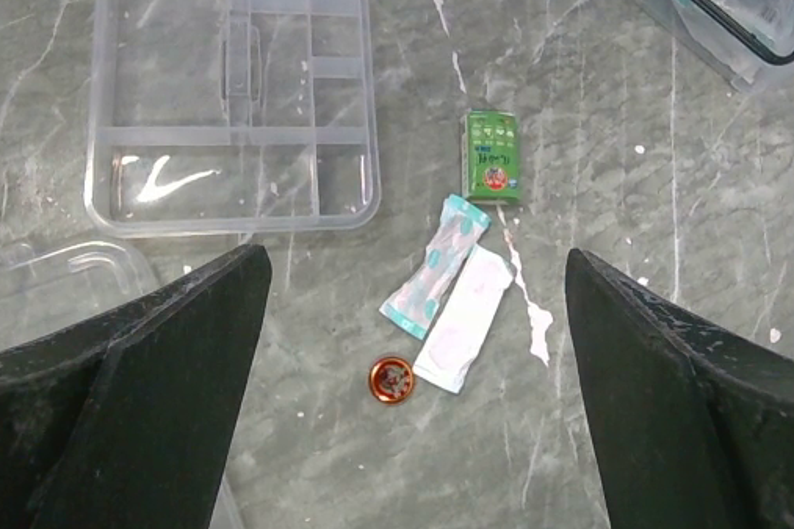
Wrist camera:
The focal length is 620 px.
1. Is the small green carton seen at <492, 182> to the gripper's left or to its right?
right
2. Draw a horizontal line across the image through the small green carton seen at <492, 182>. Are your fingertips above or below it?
below
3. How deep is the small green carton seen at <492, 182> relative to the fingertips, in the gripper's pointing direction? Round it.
17cm
